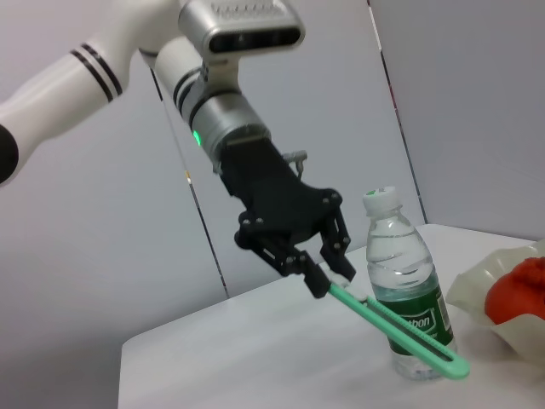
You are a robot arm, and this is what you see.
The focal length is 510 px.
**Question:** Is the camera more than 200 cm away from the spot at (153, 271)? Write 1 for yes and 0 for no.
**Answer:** 0

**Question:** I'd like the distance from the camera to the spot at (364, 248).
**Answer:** Approx. 94.0 cm.

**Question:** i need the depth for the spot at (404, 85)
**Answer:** Approx. 89.5 cm.

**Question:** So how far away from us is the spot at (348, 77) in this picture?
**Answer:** Approx. 91.6 cm.

